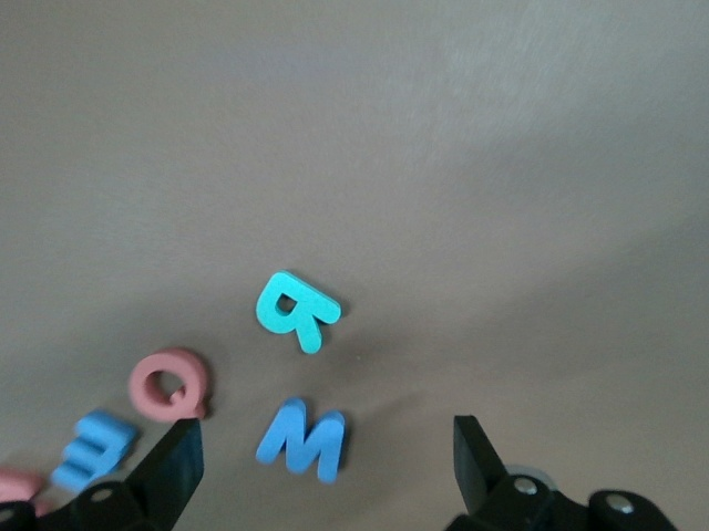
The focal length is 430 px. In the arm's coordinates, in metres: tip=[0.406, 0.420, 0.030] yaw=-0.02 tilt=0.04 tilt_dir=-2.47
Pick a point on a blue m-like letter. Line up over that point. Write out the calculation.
Blue m-like letter: at (286, 430)
Spot straight below the gripper: (335, 386)
Gap right in the picture ~ -0.021 m
Gap up in the picture ~ -0.016 m
Picture right, in the arm's axes = (cos(yaw), sin(yaw)) = (cos(-0.02), sin(-0.02)) = (1.000, -0.020)
Picture up, in the arm's axes = (-sin(yaw), cos(yaw)) = (0.020, 1.000)
Move = gap right * picture right + gap up * picture up = -0.021 * (1.000, -0.020) + (-0.016) * (0.020, 1.000) = (-0.021, -0.016) m
New position = tip + move = (0.406, 0.420) + (-0.021, -0.016) = (0.385, 0.404) m
Length of the move = sqrt((-0.021)**2 + (-0.016)**2) = 0.026 m
Already lined up (within 0.02 m)? 0.026 >= 0.02, so no
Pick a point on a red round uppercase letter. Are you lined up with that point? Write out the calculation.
Red round uppercase letter: at (185, 403)
Spot straight below the gripper: (335, 386)
Gap right in the picture ~ -0.067 m
Gap up in the picture ~ -0.005 m
Picture right, in the arm's axes = (cos(yaw), sin(yaw)) = (cos(-0.02), sin(-0.02)) = (1.000, -0.020)
Picture up, in the arm's axes = (-sin(yaw), cos(yaw)) = (0.020, 1.000)
Move = gap right * picture right + gap up * picture up = -0.067 * (1.000, -0.020) + (-0.005) * (0.020, 1.000) = (-0.067, -0.004) m
New position = tip + move = (0.406, 0.420) + (-0.067, -0.004) = (0.339, 0.416) m
Length of the move = sqrt((-0.067)**2 + (-0.004)**2) = 0.067 m
Lined up (within 0.02 m)? 0.067 >= 0.02, so no
